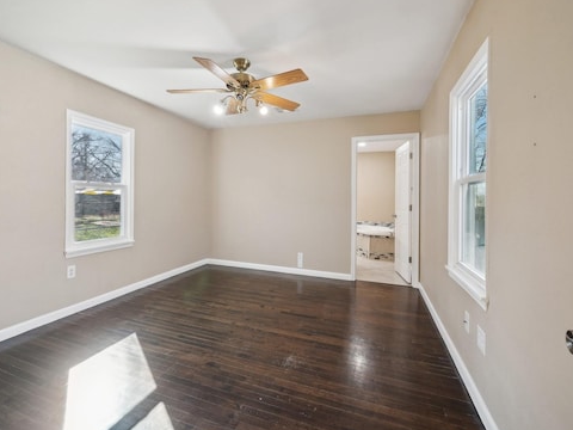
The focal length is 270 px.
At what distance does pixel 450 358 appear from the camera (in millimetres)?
2184

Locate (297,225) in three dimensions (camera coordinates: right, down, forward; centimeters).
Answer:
(17, 14, 441)

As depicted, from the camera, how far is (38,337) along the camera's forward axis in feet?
7.69

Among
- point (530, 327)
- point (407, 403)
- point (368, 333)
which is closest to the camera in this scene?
point (530, 327)

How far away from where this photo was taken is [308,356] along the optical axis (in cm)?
218

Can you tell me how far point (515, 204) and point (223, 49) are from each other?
2.25 meters

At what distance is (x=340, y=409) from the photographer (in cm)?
166

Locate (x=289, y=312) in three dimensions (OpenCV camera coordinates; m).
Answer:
(0.02, 1.04, 2.98)

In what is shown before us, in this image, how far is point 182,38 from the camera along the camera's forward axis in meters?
2.02

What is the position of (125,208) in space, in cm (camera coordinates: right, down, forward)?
(-209, -10, 340)

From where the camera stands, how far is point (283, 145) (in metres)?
4.39

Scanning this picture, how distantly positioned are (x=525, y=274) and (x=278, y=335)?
1.90m

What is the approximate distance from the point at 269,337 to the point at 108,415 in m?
1.24

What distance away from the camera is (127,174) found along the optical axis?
3.37 m

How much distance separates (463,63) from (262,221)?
3.41 meters

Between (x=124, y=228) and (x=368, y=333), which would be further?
(x=124, y=228)

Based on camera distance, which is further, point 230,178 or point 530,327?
point 230,178

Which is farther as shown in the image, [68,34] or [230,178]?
[230,178]

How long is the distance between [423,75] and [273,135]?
236 centimetres

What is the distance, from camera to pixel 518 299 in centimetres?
122

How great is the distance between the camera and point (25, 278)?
2.39m

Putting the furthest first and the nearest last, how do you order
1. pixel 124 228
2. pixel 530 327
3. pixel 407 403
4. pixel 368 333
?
pixel 124 228 → pixel 368 333 → pixel 407 403 → pixel 530 327

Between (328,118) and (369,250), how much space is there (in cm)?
295
